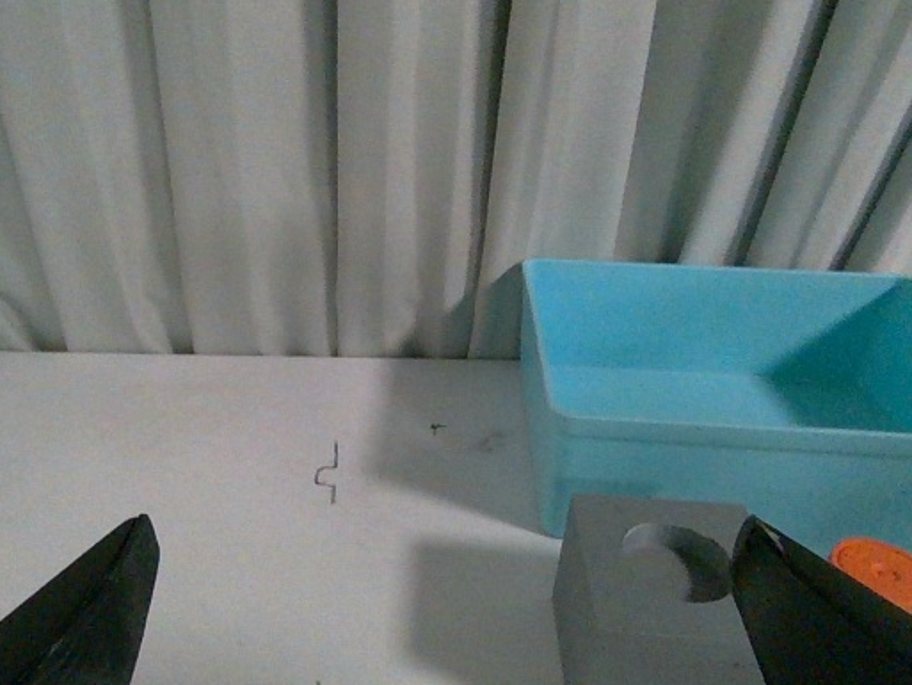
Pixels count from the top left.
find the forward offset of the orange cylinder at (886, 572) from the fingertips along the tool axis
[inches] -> ~6.5 inches
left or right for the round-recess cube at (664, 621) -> right
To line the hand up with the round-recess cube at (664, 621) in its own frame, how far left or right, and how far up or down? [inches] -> right 4.8 inches and down 7.0 inches
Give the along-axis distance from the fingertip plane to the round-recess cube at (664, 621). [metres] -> ~0.135 metres
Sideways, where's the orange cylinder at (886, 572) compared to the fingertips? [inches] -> right 9.4 inches
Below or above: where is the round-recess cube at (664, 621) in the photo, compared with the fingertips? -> below
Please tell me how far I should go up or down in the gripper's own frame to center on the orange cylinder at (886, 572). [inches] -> down 7.0 inches
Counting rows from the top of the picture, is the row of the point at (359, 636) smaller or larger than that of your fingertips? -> larger
